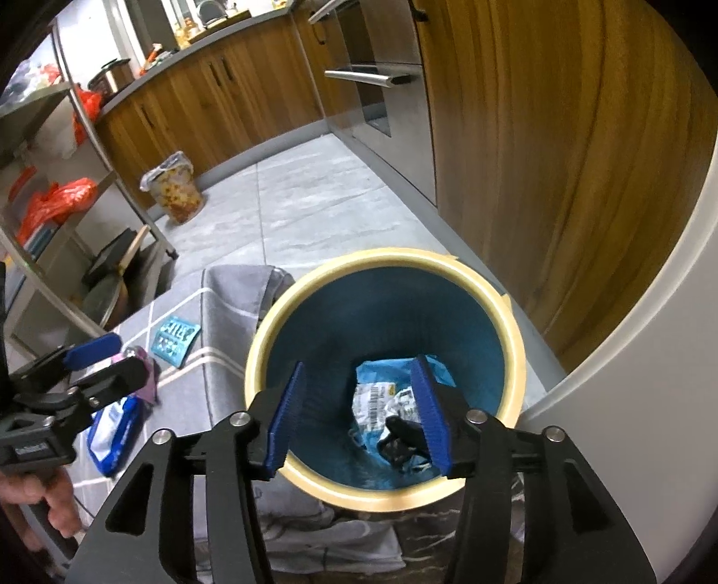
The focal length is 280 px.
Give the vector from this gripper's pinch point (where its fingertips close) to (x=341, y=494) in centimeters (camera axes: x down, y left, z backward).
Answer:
(11.2, 1.5, -4.0)

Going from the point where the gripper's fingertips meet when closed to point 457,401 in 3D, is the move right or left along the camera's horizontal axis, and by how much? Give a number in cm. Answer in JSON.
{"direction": "right", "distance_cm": 3.3}

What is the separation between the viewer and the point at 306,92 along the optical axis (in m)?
1.115

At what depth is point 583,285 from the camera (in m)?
0.244

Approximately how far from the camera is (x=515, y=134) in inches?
9.72

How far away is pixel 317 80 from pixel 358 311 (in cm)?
126.7

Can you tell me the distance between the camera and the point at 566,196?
220 millimetres

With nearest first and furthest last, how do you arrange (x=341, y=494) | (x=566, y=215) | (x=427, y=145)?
(x=341, y=494) → (x=566, y=215) → (x=427, y=145)

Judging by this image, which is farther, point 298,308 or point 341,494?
point 298,308

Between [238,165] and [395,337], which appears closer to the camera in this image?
[395,337]

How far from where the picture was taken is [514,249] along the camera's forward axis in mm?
363

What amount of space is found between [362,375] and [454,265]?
0.218m

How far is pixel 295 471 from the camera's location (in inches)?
7.32

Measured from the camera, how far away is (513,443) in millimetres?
66

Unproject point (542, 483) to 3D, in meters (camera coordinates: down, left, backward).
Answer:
(0.051, -0.050, -0.050)

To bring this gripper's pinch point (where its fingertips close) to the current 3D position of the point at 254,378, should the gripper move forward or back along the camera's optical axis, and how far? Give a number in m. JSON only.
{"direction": "forward", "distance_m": 0.115}

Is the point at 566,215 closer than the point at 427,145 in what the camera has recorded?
Yes

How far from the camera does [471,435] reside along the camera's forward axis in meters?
0.070

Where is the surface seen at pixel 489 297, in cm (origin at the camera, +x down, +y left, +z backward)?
(0.0, -12.3, -24.1)

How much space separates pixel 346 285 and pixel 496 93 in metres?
0.304

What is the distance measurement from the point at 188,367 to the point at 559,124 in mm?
517

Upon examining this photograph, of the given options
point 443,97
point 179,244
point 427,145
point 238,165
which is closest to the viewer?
point 443,97

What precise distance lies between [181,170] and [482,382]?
4.443ft

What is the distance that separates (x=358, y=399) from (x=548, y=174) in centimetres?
38.1

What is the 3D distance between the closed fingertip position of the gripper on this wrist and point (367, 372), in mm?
278

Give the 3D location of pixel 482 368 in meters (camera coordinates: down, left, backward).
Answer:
(0.076, -0.131, -0.269)

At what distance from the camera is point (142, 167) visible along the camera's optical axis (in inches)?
40.34
